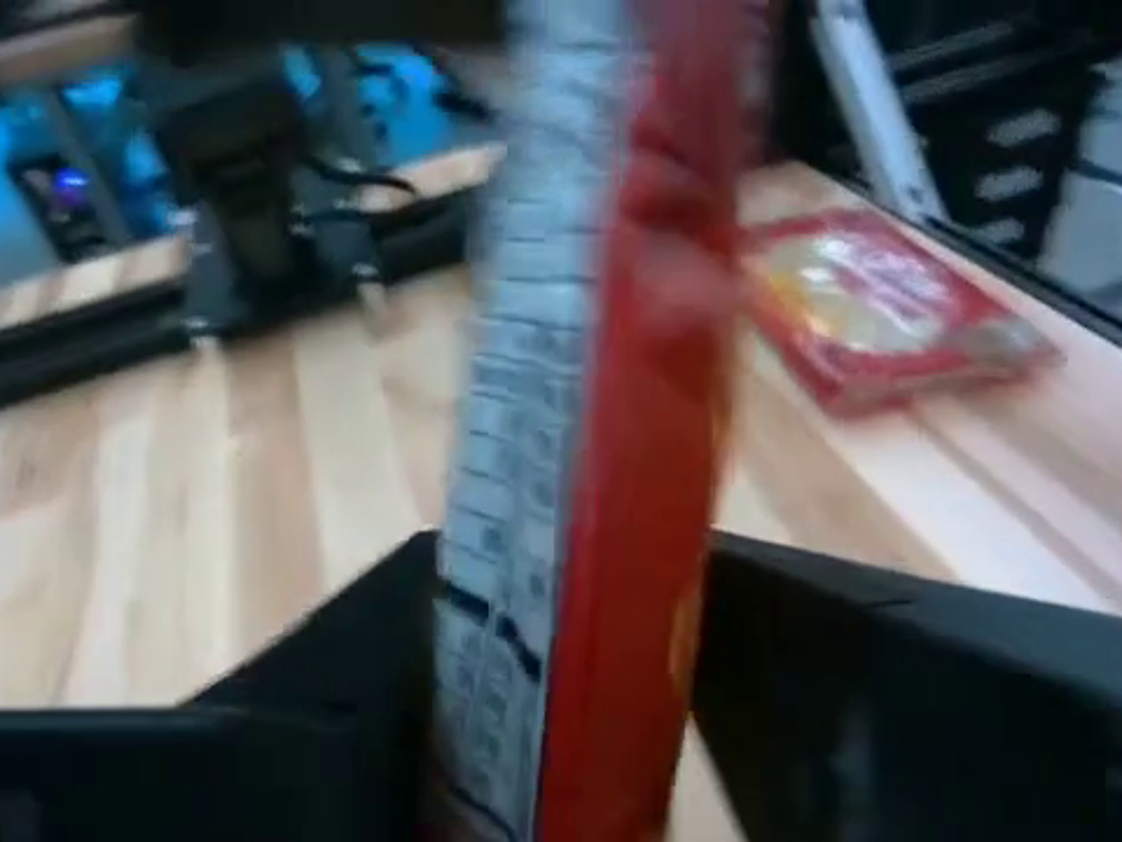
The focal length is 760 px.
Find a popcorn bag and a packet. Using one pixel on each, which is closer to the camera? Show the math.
Popcorn bag: at (587, 466), depth ≈ 6.5 cm
Packet: at (882, 326), depth ≈ 35.6 cm
Comparison: 6.5 < 35.6
Closer to the camera: popcorn bag
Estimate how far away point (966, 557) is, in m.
0.276
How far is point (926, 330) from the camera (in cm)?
35.0
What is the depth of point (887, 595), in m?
0.065
